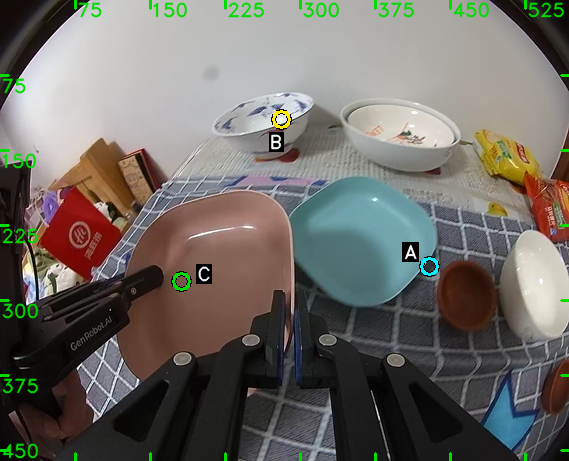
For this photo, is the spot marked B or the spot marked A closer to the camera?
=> I'd say the spot marked A.
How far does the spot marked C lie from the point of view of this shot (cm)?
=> That's 16.8 cm.
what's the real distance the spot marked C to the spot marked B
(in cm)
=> roughly 36.9 cm
